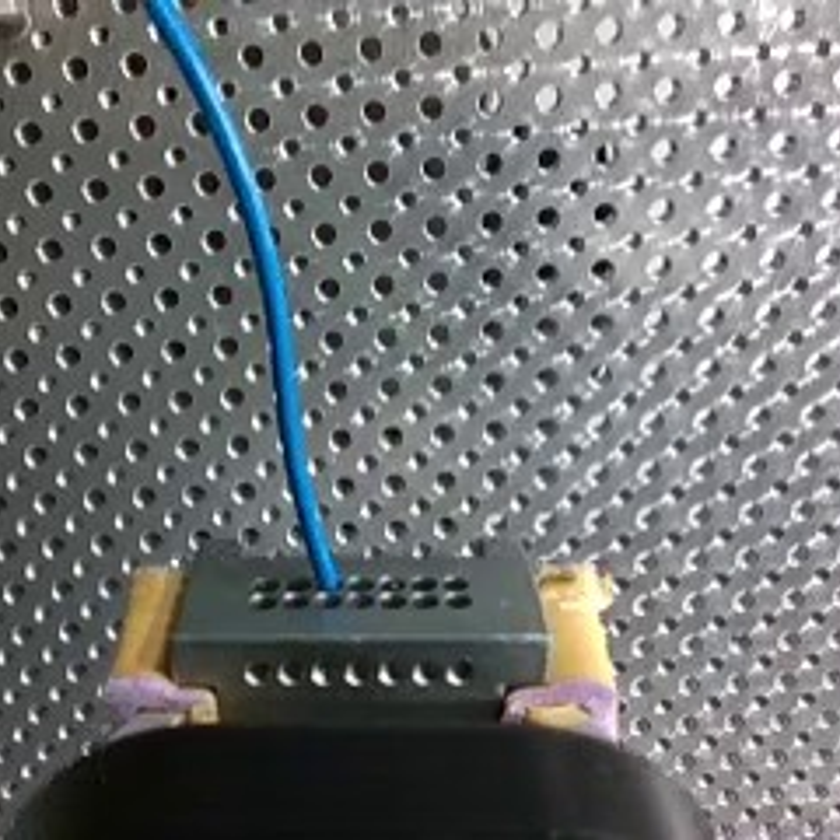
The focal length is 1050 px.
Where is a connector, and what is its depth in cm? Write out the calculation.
Location: (358, 635)
Edges: (170, 629), (548, 643)
Size in the image = sqrt((548 - 170)**2 + (643 - 629)**2) = 378 px
Real size ~ 4.1 cm
Distance = focal length * real size / size in the image = 1050 * 4.1 / 378 = 11.4 cm
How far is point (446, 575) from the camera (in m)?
0.122
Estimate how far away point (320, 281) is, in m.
0.387
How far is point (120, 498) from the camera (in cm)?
42.2
